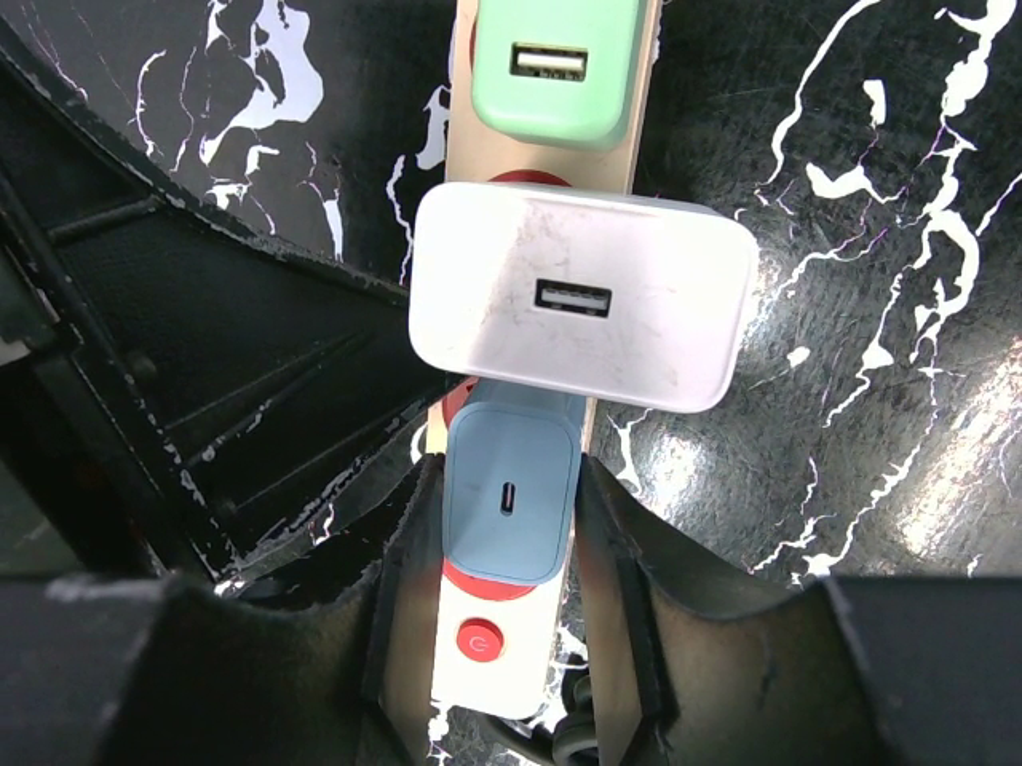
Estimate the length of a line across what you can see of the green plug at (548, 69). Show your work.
True span ≈ 2.6 cm
Edges: (475, 64), (634, 76)
Apparent span = √((634 − 475)² + (76 − 64)²) = 159 px
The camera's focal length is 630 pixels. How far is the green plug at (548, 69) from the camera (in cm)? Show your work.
Depth = focal length × true span / apparent span = 630 × 2.6 / 159 = 10.3 cm
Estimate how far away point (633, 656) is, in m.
0.076
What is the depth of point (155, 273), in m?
0.099
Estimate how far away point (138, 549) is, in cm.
9.7
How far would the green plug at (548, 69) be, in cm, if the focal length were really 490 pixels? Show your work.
Depth = focal length × true span / apparent span = 490 × 2.6 / 159 = 8.0 cm
